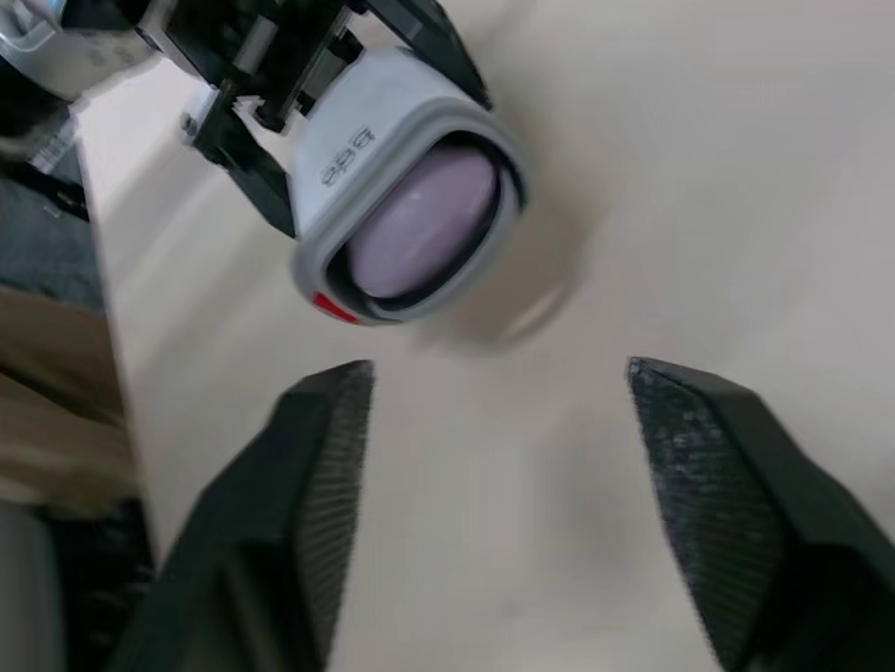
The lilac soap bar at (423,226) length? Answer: ~1.9 inches
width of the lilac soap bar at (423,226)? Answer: ~0.9 inches
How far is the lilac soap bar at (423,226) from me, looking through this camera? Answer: ~5.3 inches
